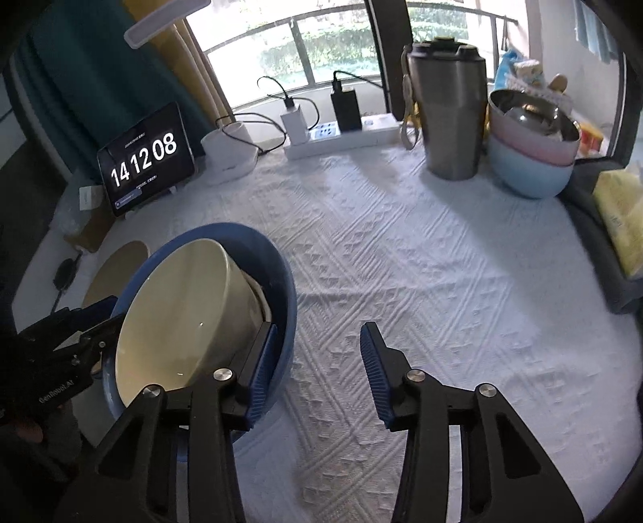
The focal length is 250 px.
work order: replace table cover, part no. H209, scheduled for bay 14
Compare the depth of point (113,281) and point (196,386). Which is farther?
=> point (113,281)
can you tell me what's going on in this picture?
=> a black gripper is reaching over a table with a textured white cloth, with bowls, a metal container, a power strip and a digital clock display around it near a window.
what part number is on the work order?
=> part no. H209
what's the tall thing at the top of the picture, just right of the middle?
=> it's a silver metal container with a dark lid.
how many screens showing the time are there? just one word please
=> one
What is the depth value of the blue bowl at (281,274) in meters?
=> about 0.135 m
